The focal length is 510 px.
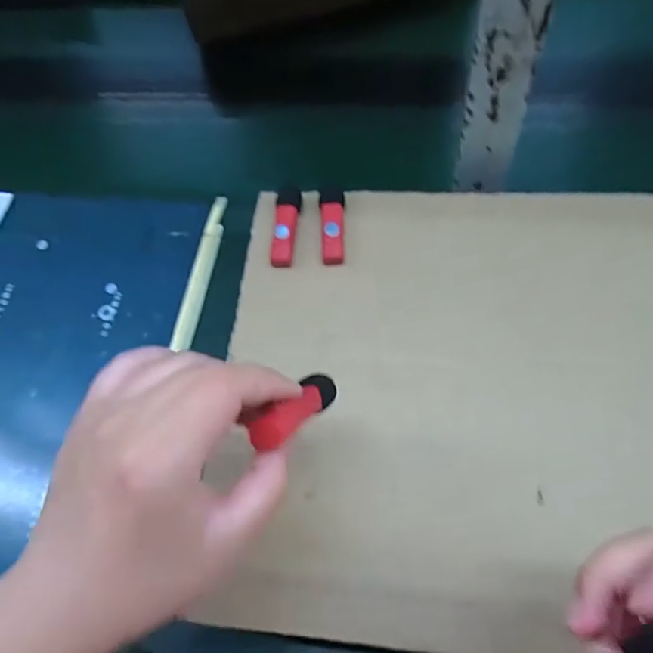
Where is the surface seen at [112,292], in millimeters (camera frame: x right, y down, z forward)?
(-201, -32, 480)

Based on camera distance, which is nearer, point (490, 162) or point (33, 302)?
point (490, 162)

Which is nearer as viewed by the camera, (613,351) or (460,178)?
(613,351)

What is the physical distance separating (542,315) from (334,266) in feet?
0.466

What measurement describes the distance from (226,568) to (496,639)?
6.89 inches

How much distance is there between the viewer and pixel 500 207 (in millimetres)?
362

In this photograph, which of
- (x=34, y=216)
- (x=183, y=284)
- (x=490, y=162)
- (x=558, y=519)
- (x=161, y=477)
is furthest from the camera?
(x=34, y=216)

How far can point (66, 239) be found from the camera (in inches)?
20.38

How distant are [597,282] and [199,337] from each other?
0.314 meters

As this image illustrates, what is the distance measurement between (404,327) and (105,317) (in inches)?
11.15

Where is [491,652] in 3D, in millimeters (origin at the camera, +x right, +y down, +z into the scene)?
(90, 177, 278)

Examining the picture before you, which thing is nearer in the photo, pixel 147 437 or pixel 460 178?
pixel 147 437

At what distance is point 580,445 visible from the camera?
0.297 m

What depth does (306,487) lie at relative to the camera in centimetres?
30.4

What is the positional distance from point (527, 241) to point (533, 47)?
0.389ft

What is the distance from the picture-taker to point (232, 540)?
0.198 metres

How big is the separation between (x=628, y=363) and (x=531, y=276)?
0.078m

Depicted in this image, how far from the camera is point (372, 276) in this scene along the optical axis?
0.358m

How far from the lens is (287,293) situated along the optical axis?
0.362m

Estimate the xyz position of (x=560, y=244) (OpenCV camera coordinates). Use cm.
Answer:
(15.8, -5.6, 34.7)

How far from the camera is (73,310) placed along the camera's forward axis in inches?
18.70

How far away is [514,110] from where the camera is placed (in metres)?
0.349

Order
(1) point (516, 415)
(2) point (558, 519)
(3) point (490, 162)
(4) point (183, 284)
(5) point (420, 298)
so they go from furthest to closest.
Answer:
(4) point (183, 284) > (3) point (490, 162) > (5) point (420, 298) > (1) point (516, 415) > (2) point (558, 519)
